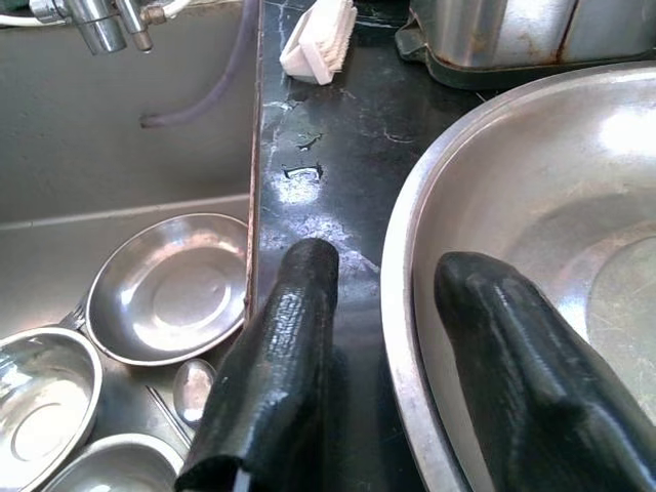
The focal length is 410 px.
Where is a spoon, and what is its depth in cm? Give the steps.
Pixel: (192, 384)
Edge pixels: (179, 422), (200, 359)
Size in the image = √((200 − 179)² + (422 − 359)²) = 66 px
Real size ≈ 5.2 cm
Depth = focal length × real size ÷ size in the image = 410 × 5.2 ÷ 66 = 32.3 cm
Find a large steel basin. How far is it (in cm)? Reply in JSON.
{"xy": [533, 257], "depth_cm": 13.6}
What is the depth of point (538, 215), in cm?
14.4
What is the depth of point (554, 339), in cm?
6.3
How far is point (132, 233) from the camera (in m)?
0.47
